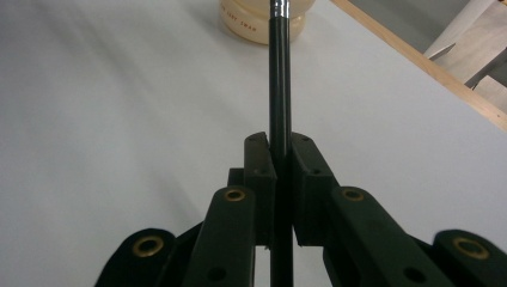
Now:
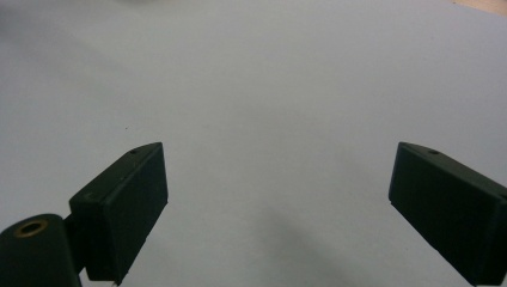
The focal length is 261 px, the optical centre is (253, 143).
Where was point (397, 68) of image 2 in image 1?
[487, 225]
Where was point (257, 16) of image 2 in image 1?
[352, 109]
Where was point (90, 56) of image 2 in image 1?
[183, 104]
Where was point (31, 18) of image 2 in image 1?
[130, 34]
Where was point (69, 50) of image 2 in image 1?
[163, 89]
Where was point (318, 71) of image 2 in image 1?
[410, 202]
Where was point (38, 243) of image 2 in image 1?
on the gripper
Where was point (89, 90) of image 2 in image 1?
[178, 149]
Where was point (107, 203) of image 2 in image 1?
on the gripper
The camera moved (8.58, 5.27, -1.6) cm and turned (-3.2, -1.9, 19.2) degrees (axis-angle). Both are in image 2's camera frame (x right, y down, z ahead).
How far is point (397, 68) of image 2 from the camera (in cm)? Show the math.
Same point in image 1: (487, 225)
Lens distortion: small
Without the rotation = (487, 225) rotated by (3.2, 1.9, -19.2) degrees = (513, 128)
Parallax in x = 513 − 397 = 116 px
Pixels from centre = 513 − 253 = 260 px
Depth = (focal length × move right − pixels from centre × move ahead) ÷ parallax = (261 × 8.58 − 260 × (-1.6)) ÷ 116 = (2239.38 − (-416)) ÷ 116 = 2655.38 ÷ 116 = 22.9 cm
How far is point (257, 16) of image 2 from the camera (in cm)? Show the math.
Same point in image 1: (352, 109)
Lens distortion: small
Without the rotation = (352, 109) rotated by (3.2, 1.9, -19.2) degrees = (344, 61)
Parallax in x = 344 − 257 = 87 px
Pixels from centre = 344 − 253 = 91 px
Depth = (focal length × move right − pixels from centre × move ahead) ÷ parallax = (261 × 8.58 − 91 × (-1.6)) ÷ 87 = (2239.38 − (-145.6)) ÷ 87 = 2384.98 ÷ 87 = 27.4 cm
